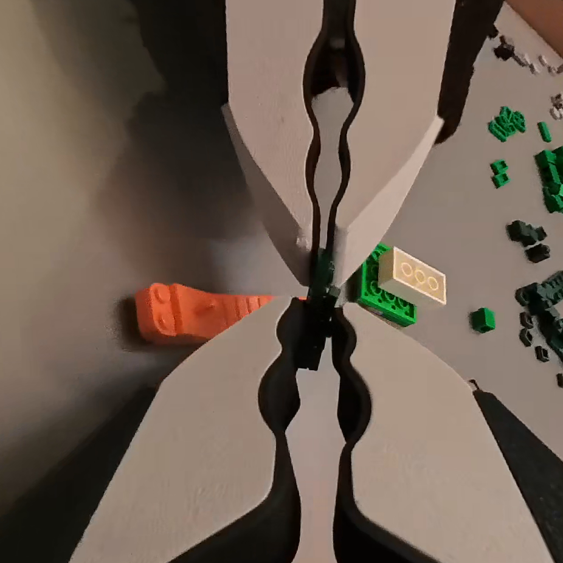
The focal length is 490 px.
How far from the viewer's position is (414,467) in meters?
0.073

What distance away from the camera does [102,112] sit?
17.6cm

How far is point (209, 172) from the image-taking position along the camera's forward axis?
19.0 centimetres

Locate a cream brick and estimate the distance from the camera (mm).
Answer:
[416, 276], 208 mm

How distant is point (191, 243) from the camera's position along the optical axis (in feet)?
0.570

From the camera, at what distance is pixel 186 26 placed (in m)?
0.214

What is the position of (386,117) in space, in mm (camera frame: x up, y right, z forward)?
(43, 29, 138)

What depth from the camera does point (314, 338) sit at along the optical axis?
0.134 m

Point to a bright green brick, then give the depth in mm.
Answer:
[381,298], 208 mm

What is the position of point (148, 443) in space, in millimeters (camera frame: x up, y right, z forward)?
(-28, -22, 81)

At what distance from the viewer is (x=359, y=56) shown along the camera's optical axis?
0.456ft

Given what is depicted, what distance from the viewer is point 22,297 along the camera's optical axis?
0.453 ft
